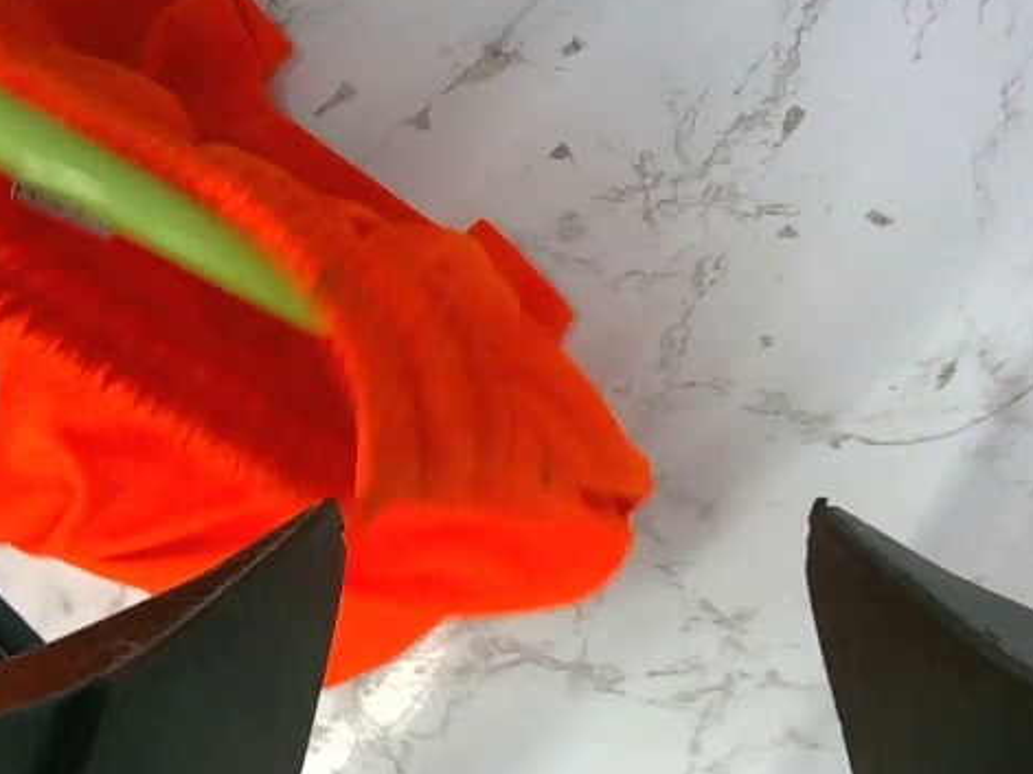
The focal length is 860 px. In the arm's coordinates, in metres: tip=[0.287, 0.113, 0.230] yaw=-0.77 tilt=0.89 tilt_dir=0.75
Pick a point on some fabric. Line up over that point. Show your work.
Fabric: at (99, 452)
Going straight down, the gripper lands at: (549, 475)
Gap right in the picture ≈ -0.166 m
Gap up in the picture ≈ 0.012 m
Picture right, in the arm's axes = (cos(yaw), sin(yaw)) = (cos(-0.77), sin(-0.77)) = (0.718, -0.696)
Picture up, in the arm's axes = (-sin(yaw), cos(yaw)) = (0.696, 0.718)
Move = gap right × picture right + gap up × picture up = -0.166 × (0.718, -0.696) + 0.012 × (0.696, 0.718) = (-0.111, 0.124) m
Target = tip + move = (0.287, 0.113) + (-0.111, 0.124) = (0.176, 0.237) m
Length of the move = √((-0.111)² + 0.124²) = 0.166 m
Lined up already (within 0.02 m)? 0.166 ≥ 0.02, so no
